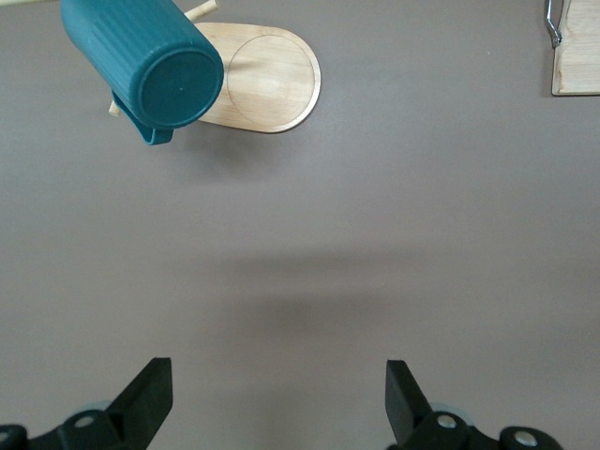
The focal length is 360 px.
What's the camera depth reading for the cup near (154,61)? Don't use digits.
two hundred thirty-three millimetres
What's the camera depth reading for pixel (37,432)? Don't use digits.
five hundred ninety-eight millimetres
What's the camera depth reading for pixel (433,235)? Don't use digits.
five hundred twenty-three millimetres
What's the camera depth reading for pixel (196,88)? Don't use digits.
two hundred sixty-eight millimetres
